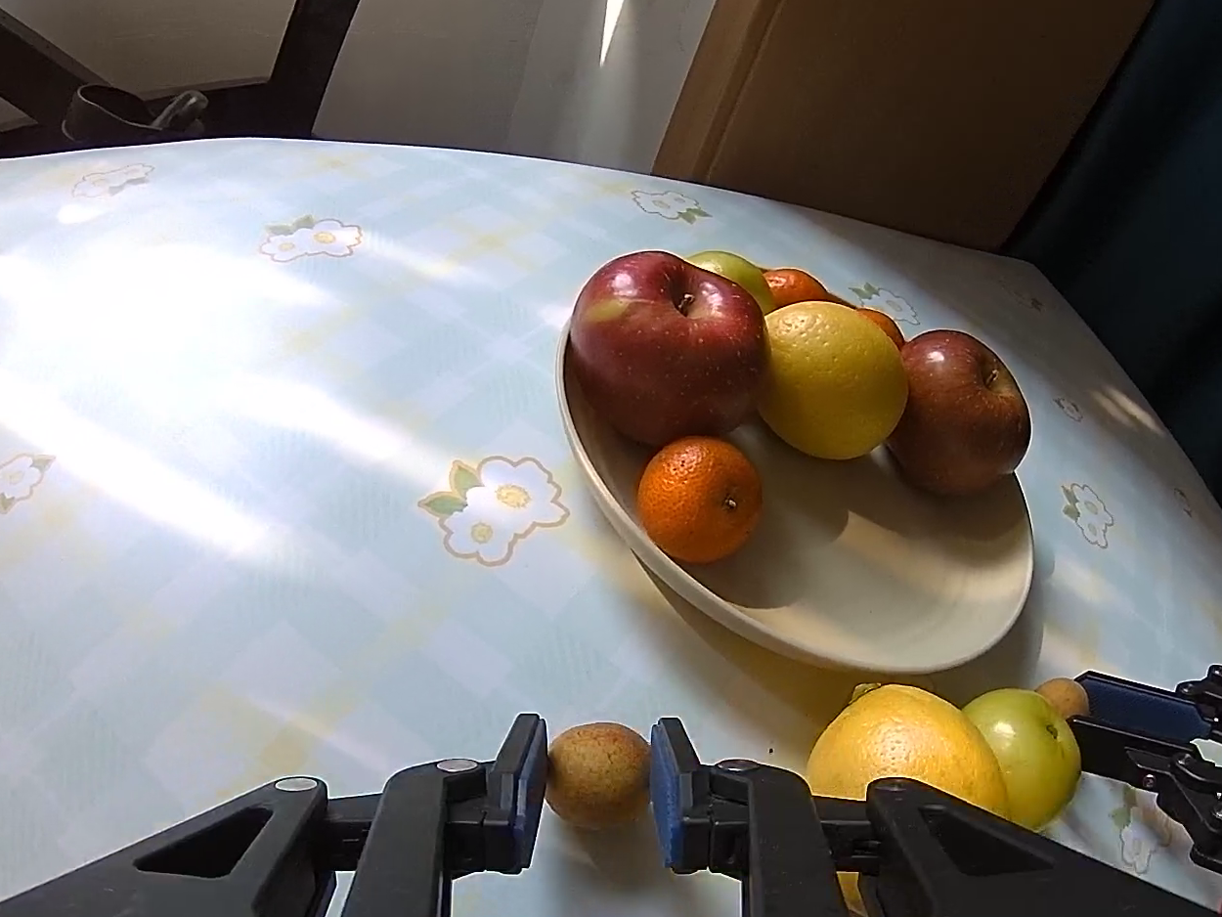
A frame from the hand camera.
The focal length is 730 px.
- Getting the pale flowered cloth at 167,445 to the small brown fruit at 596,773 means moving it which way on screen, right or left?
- right
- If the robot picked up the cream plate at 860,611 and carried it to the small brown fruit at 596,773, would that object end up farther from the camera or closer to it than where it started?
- closer
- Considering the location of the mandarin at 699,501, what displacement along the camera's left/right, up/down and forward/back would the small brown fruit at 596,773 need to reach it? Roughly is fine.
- 0.03 m right, 0.06 m up and 0.06 m forward
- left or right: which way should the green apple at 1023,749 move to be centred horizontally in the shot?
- left
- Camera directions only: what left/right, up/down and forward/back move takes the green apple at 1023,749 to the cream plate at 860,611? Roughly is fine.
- 0.03 m left, 0.04 m up and 0.06 m forward
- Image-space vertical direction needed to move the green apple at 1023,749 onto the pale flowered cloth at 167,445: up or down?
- up
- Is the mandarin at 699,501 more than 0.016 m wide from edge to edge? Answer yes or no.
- yes
